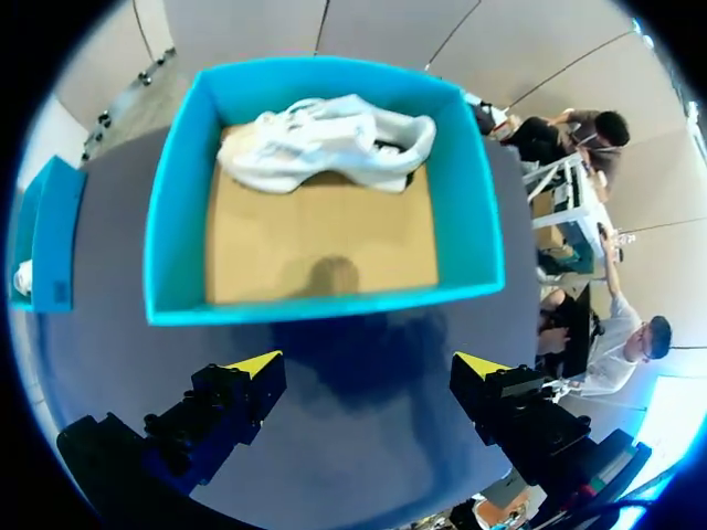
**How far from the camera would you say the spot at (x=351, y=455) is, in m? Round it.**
That's 0.31 m.

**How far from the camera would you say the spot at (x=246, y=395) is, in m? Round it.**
That's 0.07 m.

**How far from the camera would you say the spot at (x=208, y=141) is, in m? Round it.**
That's 0.23 m.

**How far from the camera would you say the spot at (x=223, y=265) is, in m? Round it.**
That's 0.28 m.

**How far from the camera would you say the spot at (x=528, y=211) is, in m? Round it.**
That's 0.47 m.

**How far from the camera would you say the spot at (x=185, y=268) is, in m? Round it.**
That's 0.21 m.

